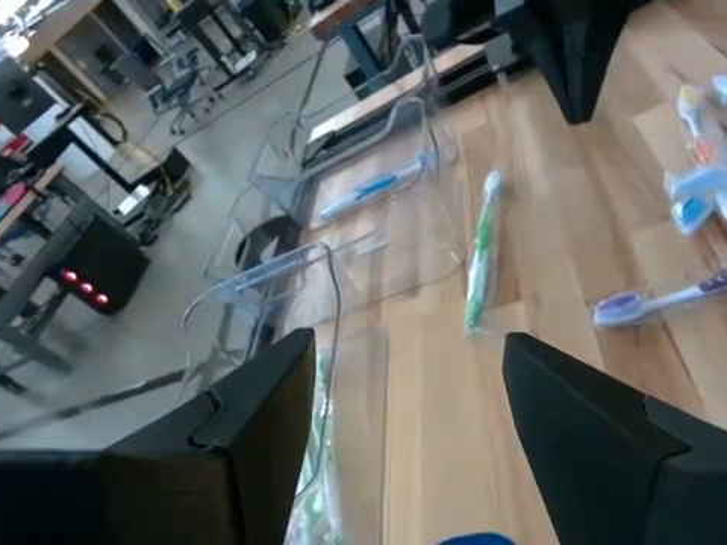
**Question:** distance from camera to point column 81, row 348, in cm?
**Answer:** 331 cm

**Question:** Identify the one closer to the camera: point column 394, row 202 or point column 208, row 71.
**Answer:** Point column 394, row 202

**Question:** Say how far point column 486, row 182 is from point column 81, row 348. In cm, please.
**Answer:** 353 cm

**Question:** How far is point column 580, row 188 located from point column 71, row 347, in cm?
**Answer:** 376 cm

